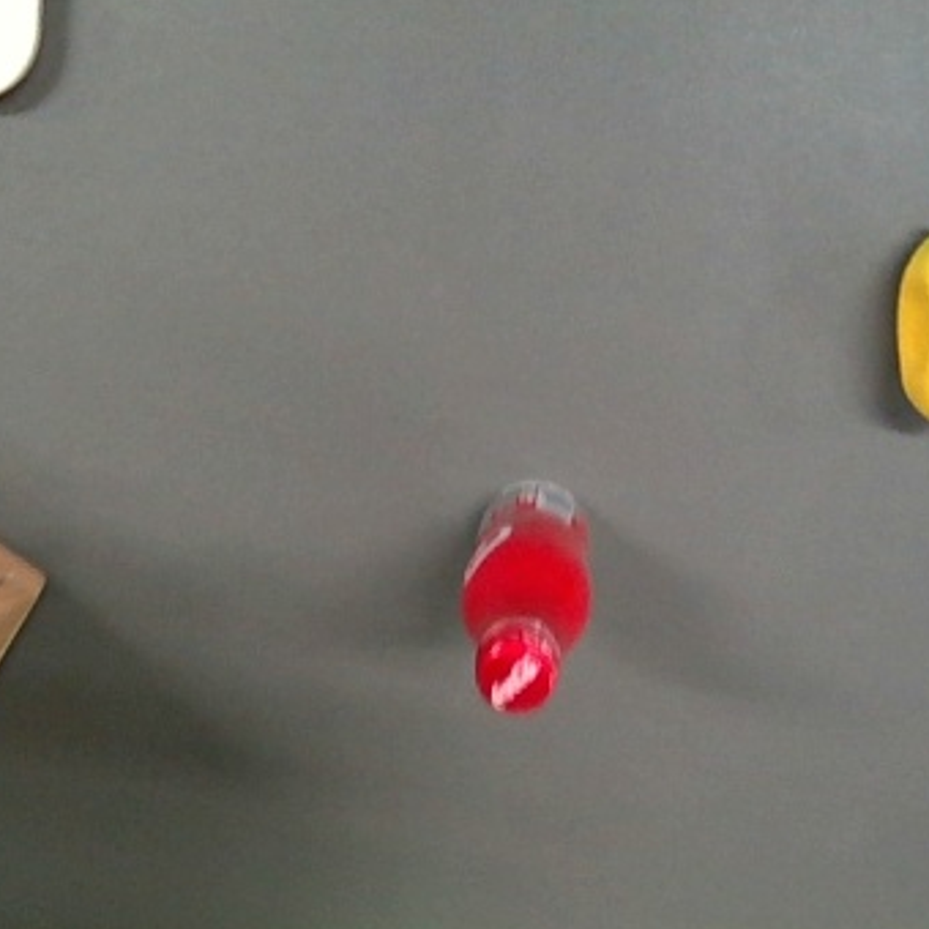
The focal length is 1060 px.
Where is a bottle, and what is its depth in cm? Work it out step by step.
Pixel: (525, 580)
Endpoints: (463, 597), (588, 597)
Apparent size = 588 − 463 = 125 px
Actual size ≈ 5.0 cm
Distance from the camera = focal length × actual size ÷ apparent size = 1060 × 5.0 ÷ 125 = 42.4 cm
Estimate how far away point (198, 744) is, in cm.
56.7
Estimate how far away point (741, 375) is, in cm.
49.1
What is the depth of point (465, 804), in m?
0.572
